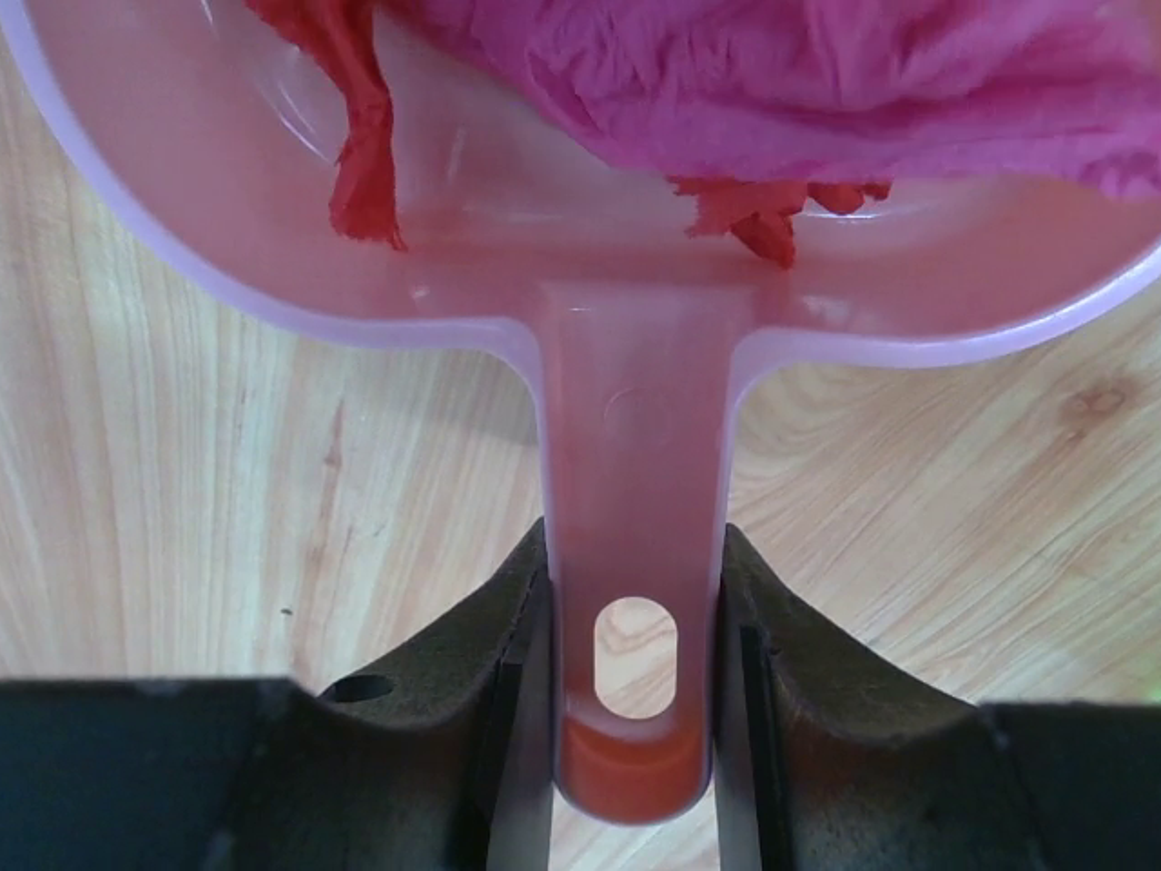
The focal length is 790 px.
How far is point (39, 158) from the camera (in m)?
0.128
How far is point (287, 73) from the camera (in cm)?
11.3
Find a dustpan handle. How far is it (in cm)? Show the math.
Location: (635, 398)
Opposite edges: (600, 816), (646, 288)
Span in pixels = sqrt((646 - 600)^2 + (816 - 288)^2) = 530 px
Real span ≈ 7.6 cm
Depth = focal length * real span / span in pixels = 790 * 7.6 / 530 = 11.3 cm
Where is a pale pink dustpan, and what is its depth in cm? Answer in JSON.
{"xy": [556, 276], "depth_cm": 10.8}
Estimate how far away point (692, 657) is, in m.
0.114
